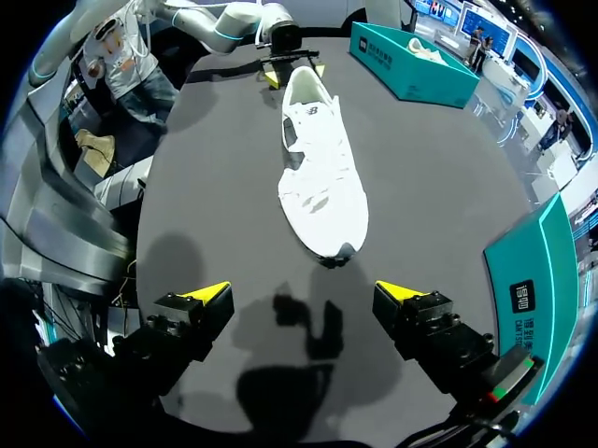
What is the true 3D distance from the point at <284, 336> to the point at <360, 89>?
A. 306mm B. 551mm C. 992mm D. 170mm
B
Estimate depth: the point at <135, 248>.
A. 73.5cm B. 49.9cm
B
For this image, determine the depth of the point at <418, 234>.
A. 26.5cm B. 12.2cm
A
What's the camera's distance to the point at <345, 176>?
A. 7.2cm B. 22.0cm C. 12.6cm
B
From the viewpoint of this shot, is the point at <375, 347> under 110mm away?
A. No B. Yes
A
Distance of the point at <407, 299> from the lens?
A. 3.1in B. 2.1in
A
